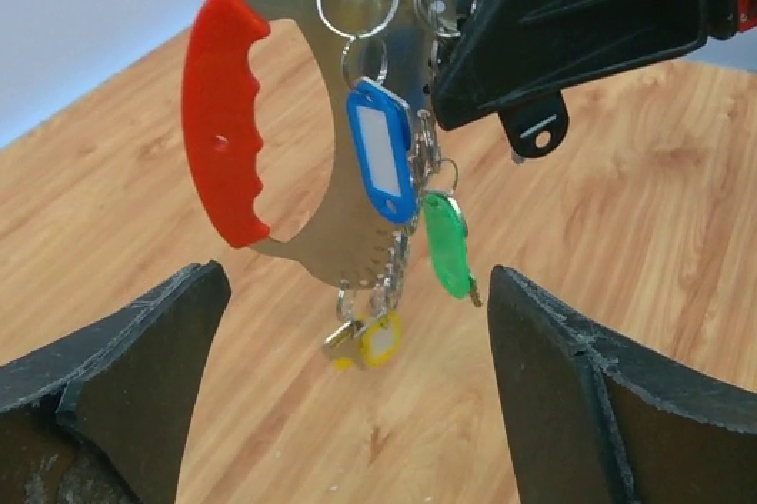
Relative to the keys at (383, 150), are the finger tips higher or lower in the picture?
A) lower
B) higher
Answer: A)
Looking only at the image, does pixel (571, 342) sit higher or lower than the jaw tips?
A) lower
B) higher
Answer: A)
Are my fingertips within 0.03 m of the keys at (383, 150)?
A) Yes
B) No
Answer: B)
